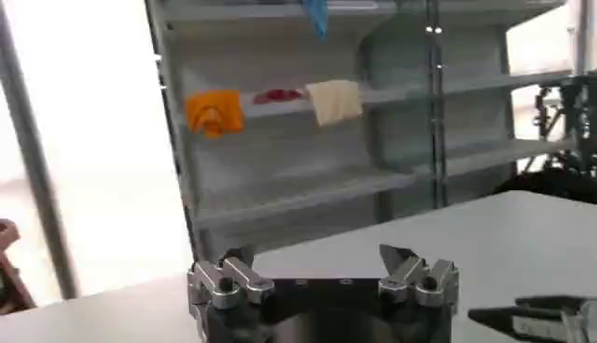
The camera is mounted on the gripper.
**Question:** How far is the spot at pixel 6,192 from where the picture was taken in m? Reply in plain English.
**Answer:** The z-distance from the camera to the spot at pixel 6,192 is 1.43 meters.

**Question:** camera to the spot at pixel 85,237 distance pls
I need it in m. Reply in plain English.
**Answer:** In camera coordinates, the spot at pixel 85,237 has a depth of 1.53 meters.

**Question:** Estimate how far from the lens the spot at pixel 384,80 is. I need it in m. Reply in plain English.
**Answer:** Relative to the camera, the spot at pixel 384,80 sits at a depth of 1.60 meters.

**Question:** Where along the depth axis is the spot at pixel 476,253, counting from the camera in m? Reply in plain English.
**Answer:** In camera coordinates, the spot at pixel 476,253 has a depth of 0.49 meters.

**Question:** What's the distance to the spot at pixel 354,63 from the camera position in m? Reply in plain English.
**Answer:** The distance between the lens and the spot at pixel 354,63 is 1.58 meters.

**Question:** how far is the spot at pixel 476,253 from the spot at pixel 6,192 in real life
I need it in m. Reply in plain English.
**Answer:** The straight-line distance between the spot at pixel 6,192 and the spot at pixel 476,253 is 1.90 meters.

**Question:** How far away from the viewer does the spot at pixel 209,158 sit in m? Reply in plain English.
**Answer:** The spot at pixel 209,158 has a depth from the camera of 1.41 meters.

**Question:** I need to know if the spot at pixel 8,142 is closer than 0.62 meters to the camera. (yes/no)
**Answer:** No

